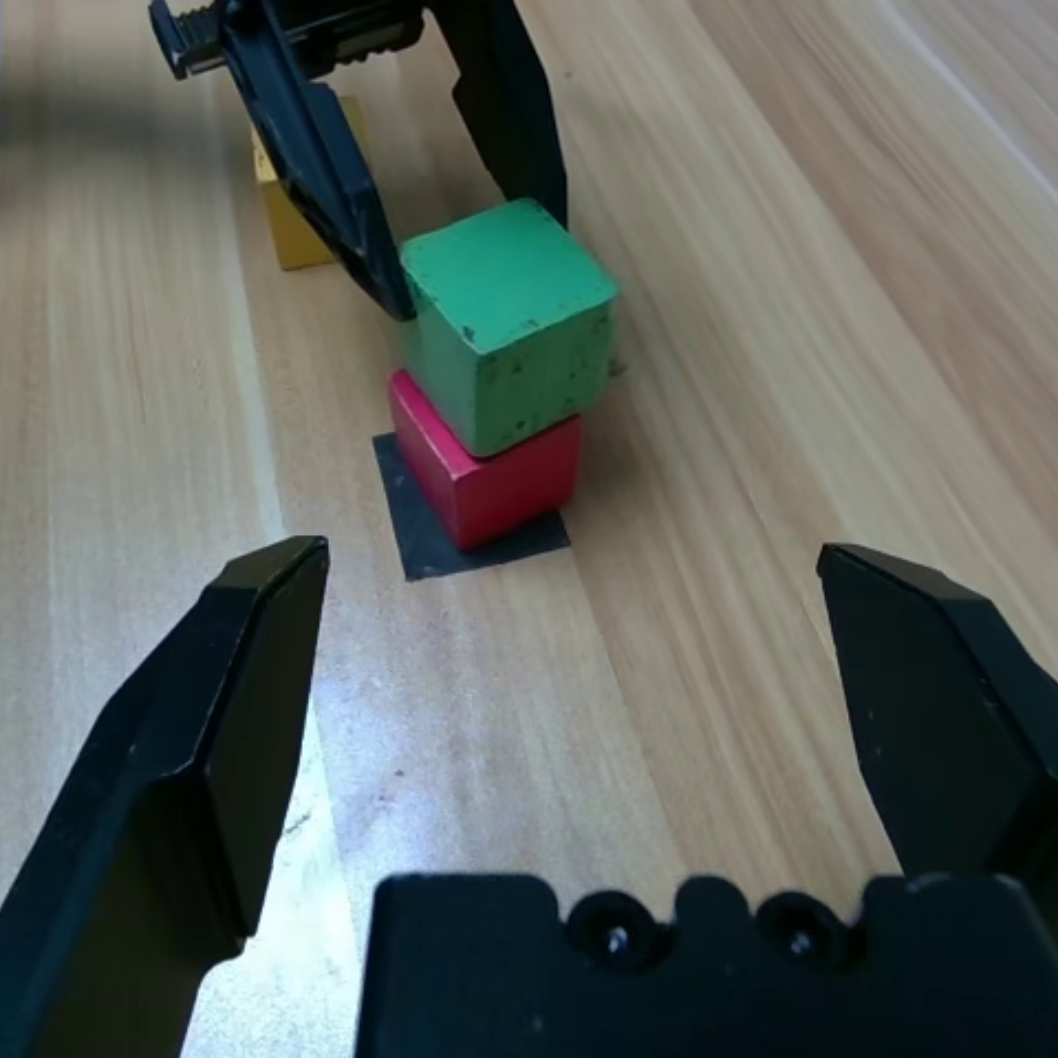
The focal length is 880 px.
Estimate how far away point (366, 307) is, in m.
0.310
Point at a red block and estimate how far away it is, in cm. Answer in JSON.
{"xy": [481, 497], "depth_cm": 23.6}
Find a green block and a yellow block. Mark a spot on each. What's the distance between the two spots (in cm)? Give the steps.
Green block: at (505, 336), depth ≈ 19.6 cm
Yellow block: at (296, 252), depth ≈ 31.5 cm
Gap in the image plane ≈ 9.4 cm
Depth gap = 31.5 − 19.6 = 11.9 cm
Distance = √(gap in the image plane² + depth gap²) = √(9.4² + 11.9²) = 15.2 cm
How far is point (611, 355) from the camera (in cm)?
29.6
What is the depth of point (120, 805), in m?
0.075
